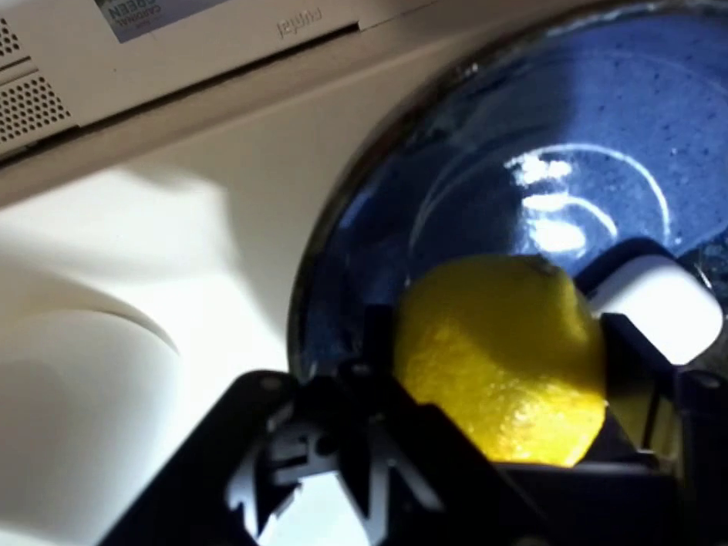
**Question:** Okay, the surface at (156,73) versus the blue bowl seen at (648,96): which one's closer to the camera? Use a full sentence.
**Answer:** Looking at the surface at (156,73) and the blue bowl seen at (648,96), what sits nearer the lens is the blue bowl seen at (648,96).

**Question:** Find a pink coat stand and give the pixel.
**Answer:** The camera can't see the pink coat stand from here.

**Question:** Find the depth of the surface at (347,19). Use a full sentence.
**Answer:** From where the picture was taken, the surface at (347,19) is about 33.3 cm away.

**Question:** is there a yellow lemon here
**Answer:** yes

